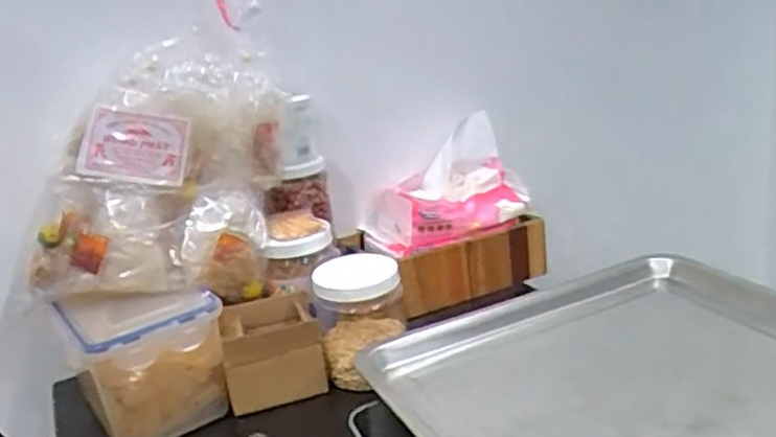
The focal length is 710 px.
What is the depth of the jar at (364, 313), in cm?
78.7
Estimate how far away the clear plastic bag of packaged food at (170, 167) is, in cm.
76.0
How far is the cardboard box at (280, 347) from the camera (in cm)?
75.7
